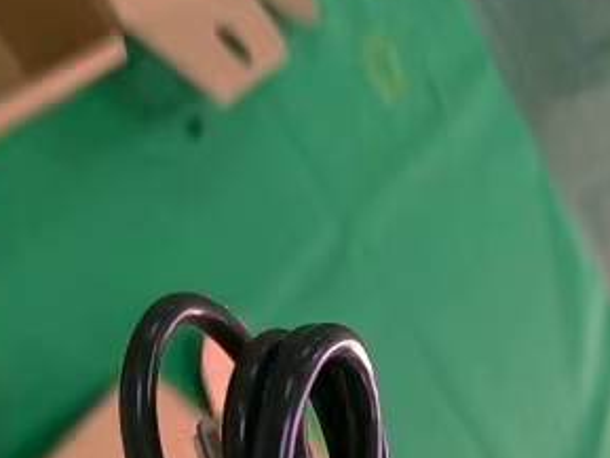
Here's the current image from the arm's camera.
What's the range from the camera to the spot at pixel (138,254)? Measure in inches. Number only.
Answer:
14.3
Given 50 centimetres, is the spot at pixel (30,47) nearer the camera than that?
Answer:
yes
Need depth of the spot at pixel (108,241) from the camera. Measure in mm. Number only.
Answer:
354
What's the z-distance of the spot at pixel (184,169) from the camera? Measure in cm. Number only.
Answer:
40.1
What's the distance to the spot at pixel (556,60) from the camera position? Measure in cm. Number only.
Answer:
299.8
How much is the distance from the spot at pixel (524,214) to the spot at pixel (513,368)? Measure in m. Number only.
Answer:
0.137
